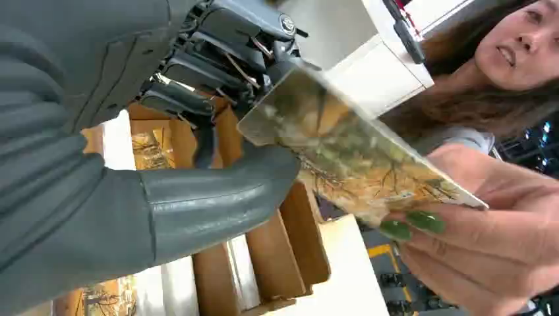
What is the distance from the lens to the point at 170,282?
0.678 ft

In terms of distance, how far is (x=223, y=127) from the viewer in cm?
29.0

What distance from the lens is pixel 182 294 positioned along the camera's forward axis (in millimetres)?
207

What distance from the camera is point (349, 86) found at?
44.2 centimetres

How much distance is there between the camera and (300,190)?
25.5cm

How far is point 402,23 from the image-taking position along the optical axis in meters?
0.382

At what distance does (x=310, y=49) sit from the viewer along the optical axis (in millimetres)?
624
